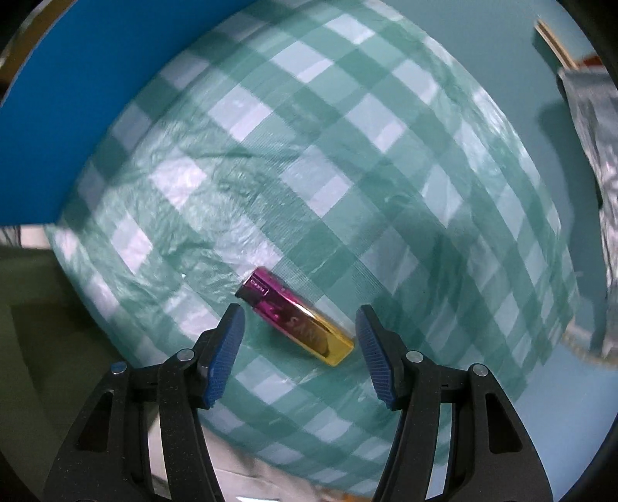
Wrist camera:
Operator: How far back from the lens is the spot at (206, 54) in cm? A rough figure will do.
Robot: approximately 13 centimetres
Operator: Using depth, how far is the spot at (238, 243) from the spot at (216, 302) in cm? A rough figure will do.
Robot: approximately 4 centimetres
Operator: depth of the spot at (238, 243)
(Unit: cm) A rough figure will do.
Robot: approximately 14 centimetres
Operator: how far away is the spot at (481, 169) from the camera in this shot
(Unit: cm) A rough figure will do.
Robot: approximately 14 centimetres
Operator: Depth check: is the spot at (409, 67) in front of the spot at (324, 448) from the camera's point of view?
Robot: yes
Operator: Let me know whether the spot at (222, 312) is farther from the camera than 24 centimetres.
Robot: no
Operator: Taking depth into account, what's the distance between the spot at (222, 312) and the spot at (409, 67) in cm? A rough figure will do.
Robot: approximately 23 centimetres
